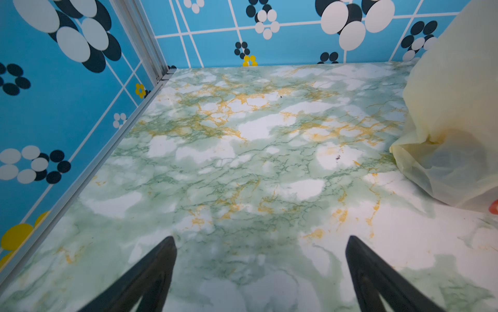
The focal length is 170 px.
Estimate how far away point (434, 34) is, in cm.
38.1
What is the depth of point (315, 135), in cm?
25.5
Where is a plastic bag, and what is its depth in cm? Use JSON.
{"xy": [445, 150], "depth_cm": 16.8}
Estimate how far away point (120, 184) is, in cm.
21.9
